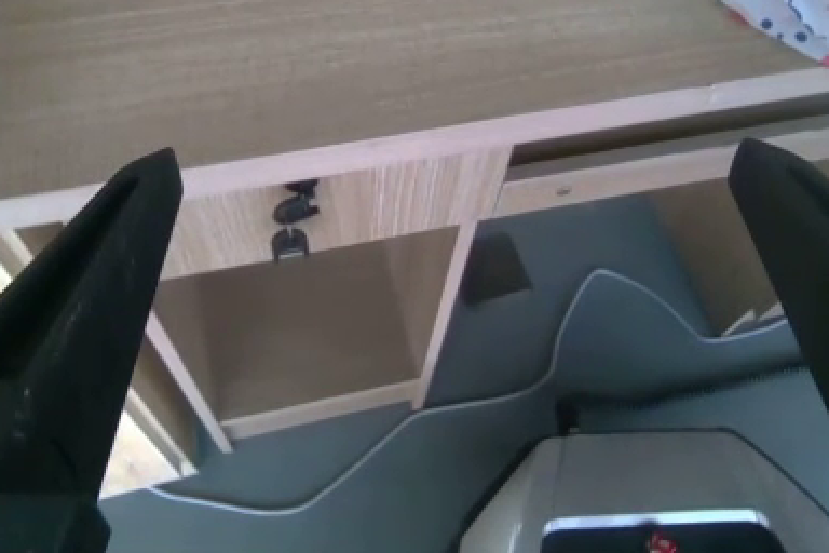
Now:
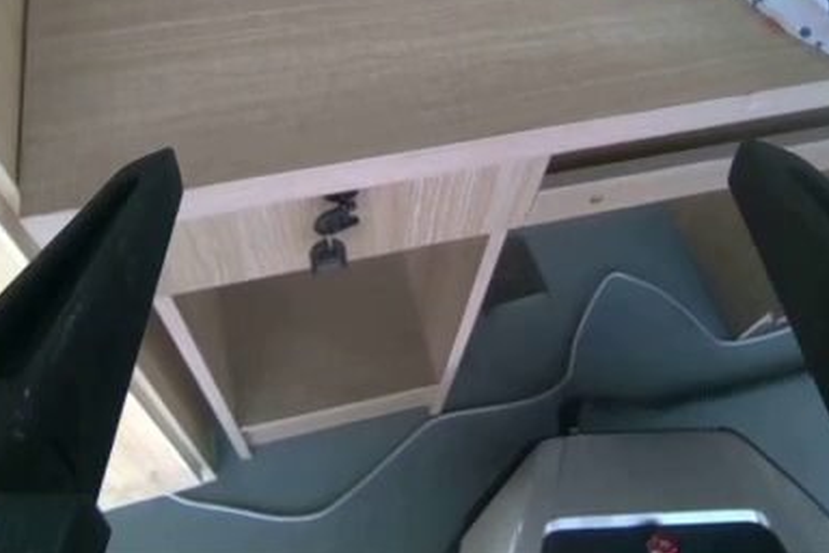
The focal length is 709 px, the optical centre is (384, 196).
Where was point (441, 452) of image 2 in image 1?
[422, 447]
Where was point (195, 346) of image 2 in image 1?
[166, 337]
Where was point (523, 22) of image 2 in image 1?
[486, 13]
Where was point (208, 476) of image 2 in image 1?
[188, 470]
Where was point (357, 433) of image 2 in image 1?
[338, 427]
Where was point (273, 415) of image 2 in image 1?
[252, 410]
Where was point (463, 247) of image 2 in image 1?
[436, 240]
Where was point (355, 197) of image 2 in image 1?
[315, 186]
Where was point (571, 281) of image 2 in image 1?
[554, 278]
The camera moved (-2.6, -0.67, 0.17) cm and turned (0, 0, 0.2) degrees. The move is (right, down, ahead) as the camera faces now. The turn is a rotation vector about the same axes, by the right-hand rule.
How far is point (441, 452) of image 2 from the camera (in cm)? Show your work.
Match in image 1: (422, 447)
Lens distortion: small
With the camera's turn undone = (422, 447) rotated by (0, 0, -0.2) degrees = (423, 447)
Disparity in x = 423 - 441 = -18 px
Pixels from centre = 423 - 384 = 39 px
Depth = (focal length · move right - pixels from centre · move ahead) / disparity = (709 · (-2.6) - 39 · 0.17) / (-18) = (-1843.4 - 6.63) / (-18) = -1850.03 / (-18) = 102.8 cm
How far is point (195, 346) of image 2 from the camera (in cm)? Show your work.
Match in image 1: (166, 337)
Lens distortion: small
With the camera's turn undone = (166, 337) rotated by (0, 0, -0.2) degrees = (166, 338)
Disparity in x = 166 - 195 = -29 px
Pixels from centre = 166 - 384 = -218 px
Depth = (focal length · move right - pixels from centre · move ahead) / disparity = (709 · (-2.6) - (-218) · 0.17) / (-29) = (-1843.4 - (-37.06)) / (-29) = -1806.34 / (-29) = 62.3 cm
